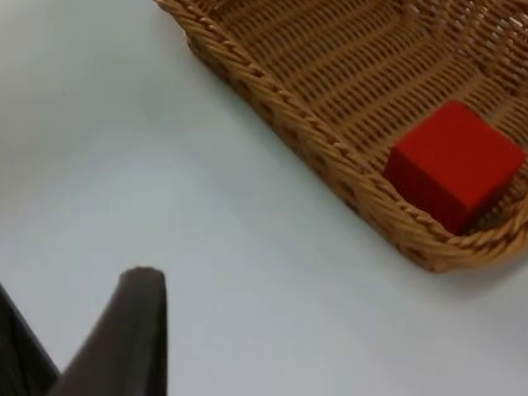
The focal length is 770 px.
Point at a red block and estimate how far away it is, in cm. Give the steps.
Pixel: (453, 166)
Opposite edges: (408, 131), (496, 199)
Size in the image = √((496 - 408)² + (199 - 131)²) = 111 px
True size ≈ 5.5 cm
Depth = focal length · true size / size in the image = 770 · 5.5 / 111 = 38.2 cm
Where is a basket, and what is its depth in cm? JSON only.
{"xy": [337, 10], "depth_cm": 54.9}
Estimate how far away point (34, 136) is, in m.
0.50
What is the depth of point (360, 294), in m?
0.42
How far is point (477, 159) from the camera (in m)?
0.40
